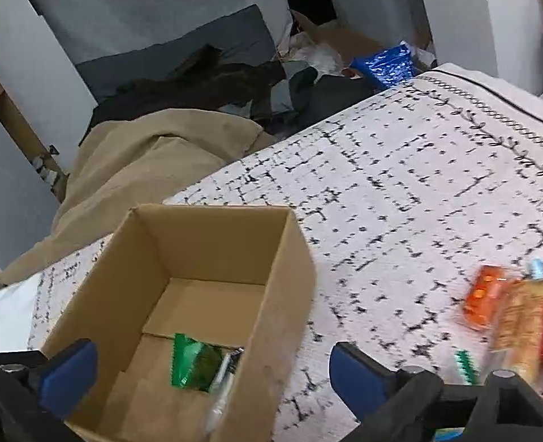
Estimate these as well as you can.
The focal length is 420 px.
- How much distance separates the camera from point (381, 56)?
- 111.8 cm
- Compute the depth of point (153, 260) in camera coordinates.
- 39.0 cm
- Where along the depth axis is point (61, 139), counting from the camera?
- 172.5 cm
